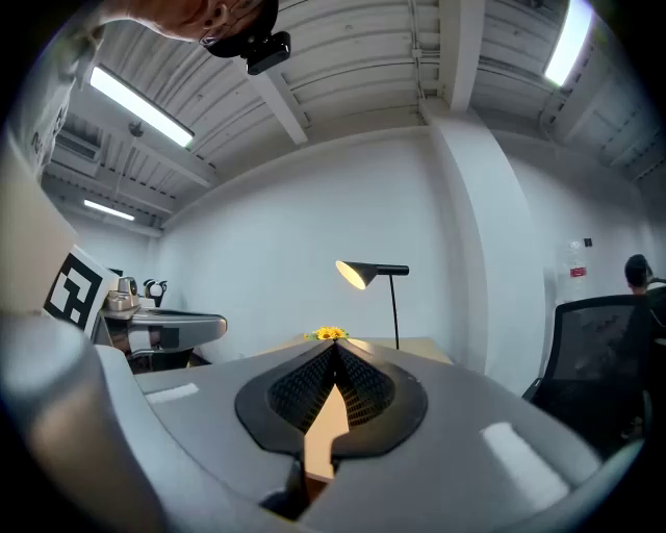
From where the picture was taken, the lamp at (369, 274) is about 25.3 inches away.
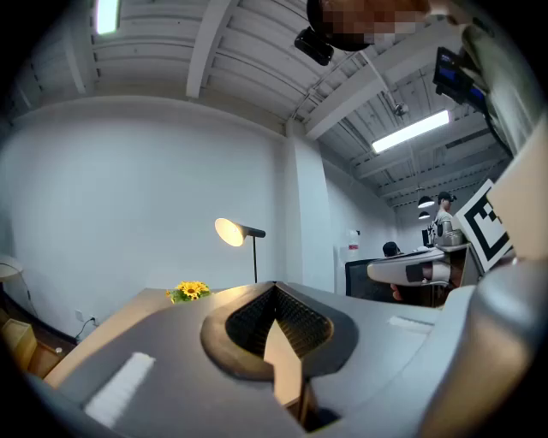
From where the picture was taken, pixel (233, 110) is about 56.2 inches away.
